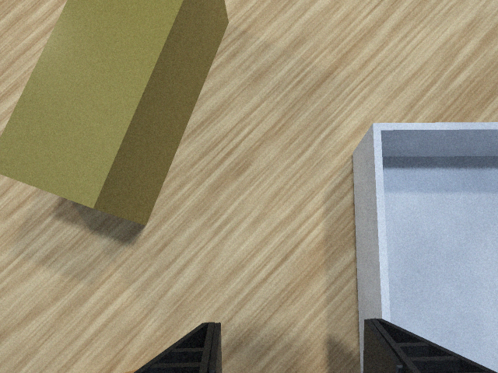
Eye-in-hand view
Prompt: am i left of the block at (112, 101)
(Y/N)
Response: N

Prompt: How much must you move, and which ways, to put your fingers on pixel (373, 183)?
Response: Looks like 3.9cm to the right, 4.1cm up and 5.4cm forward.

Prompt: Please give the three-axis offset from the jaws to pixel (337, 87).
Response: Looks like 3.7cm to the right, 8.7cm up and 11.2cm forward.

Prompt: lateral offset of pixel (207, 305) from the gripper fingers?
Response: My estimate is 3.1cm to the left.

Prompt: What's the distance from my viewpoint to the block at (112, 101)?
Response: I'd estimate 15.3cm.

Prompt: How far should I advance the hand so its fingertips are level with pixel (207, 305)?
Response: 8.3cm.

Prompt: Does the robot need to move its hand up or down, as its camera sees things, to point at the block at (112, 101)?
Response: Up, in the image.

